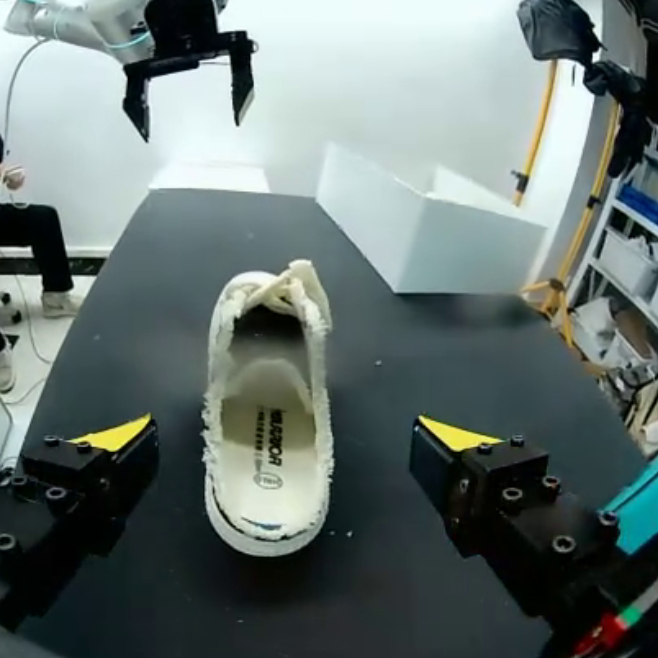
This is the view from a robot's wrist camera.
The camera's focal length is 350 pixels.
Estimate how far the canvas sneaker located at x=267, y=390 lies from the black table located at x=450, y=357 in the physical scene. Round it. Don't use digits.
Twenty-four centimetres
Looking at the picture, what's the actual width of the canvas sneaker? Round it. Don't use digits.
Eight centimetres
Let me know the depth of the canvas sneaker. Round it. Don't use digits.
Twenty-three centimetres
